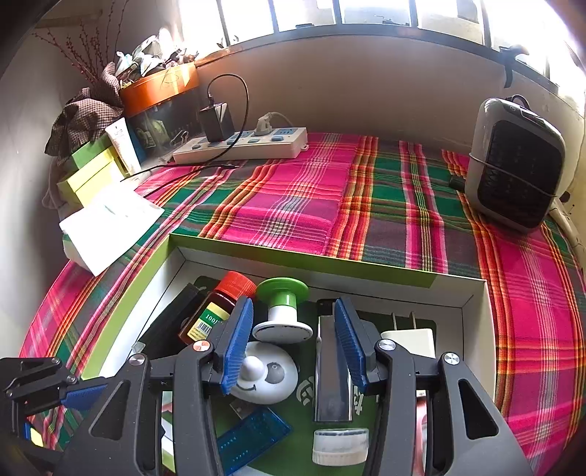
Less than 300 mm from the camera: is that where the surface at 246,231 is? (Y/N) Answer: Y
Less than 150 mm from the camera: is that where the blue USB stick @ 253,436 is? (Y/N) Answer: Y
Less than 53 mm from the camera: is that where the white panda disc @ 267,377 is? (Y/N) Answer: N
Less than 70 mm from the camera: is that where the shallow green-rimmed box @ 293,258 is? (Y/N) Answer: N
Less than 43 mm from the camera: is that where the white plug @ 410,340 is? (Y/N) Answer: N
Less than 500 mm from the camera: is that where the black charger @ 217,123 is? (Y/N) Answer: Y
